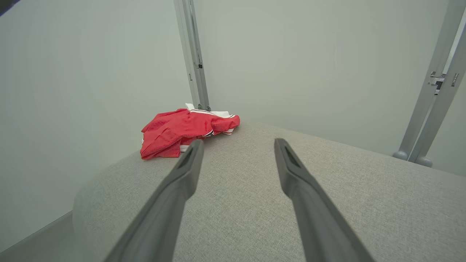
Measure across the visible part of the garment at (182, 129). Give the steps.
True span ≈ 25.7 cm
Edge pixels: (142, 144), (228, 113)
Span in the image = √((228 − 142)² + (144 − 113)²) = 91 px
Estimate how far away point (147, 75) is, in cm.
81.3
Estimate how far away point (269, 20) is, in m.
0.712
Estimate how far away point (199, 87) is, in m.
1.103
